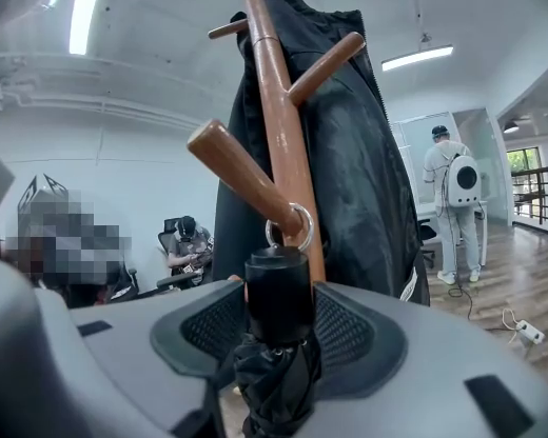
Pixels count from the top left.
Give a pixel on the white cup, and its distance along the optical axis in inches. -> no white cup in this image
